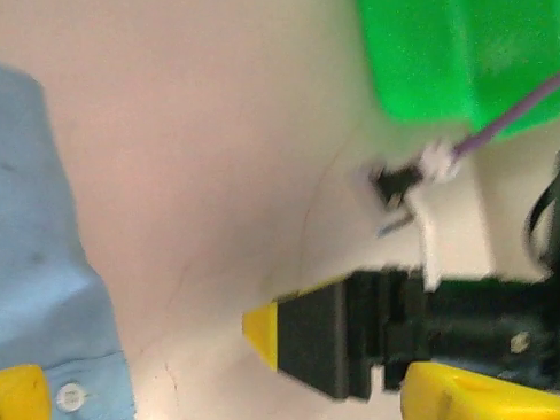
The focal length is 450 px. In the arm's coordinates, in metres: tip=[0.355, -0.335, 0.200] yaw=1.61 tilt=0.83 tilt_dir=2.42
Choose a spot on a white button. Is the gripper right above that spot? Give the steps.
White button: at (70, 397)
Going straight down, the gripper lands at: (44, 327)
Error right in the image ≈ 0.007 m
Error up in the image ≈ -0.027 m
Image right, in the arm's axes = (cos(yaw), sin(yaw)) = (cos(1.61), sin(1.61)) = (-0.039, 0.999)
Image up, in the arm's axes = (-sin(yaw), cos(yaw)) = (-0.999, -0.039)
Move = error right · image right + error up · image up = 0.007 · (-0.039, 0.999) + (-0.027) · (-0.999, -0.039) = (0.027, 0.008) m
Target = tip + move = (0.355, -0.335) + (0.027, 0.008) = (0.382, -0.327) m
Length of the move = √(0.027² + 0.008²) = 0.028 m
Lined up (within 0.02 m)? 0.028 ≥ 0.02, so no
